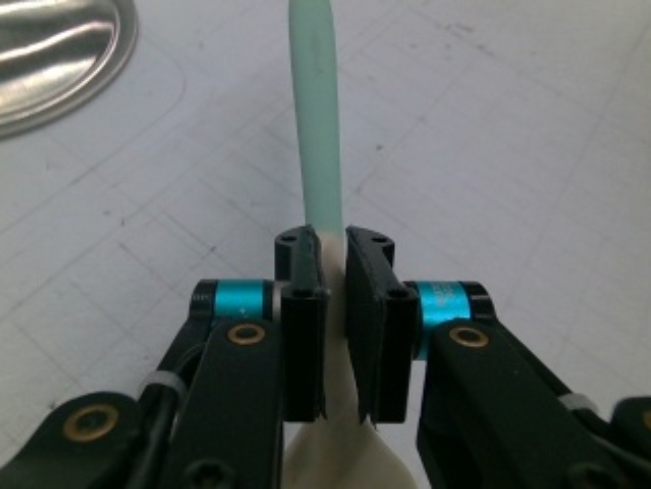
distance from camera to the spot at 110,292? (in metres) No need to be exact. The camera is 0.14 metres from the spot at 110,292.
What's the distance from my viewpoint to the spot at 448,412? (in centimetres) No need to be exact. Maybe 7 centimetres.
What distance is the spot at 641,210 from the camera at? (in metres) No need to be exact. I'd say 0.21 metres.
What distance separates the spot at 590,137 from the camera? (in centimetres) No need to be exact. Roughly 24 centimetres.
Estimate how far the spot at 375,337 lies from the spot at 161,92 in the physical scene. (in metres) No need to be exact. 0.16 metres
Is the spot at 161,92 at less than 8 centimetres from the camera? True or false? False
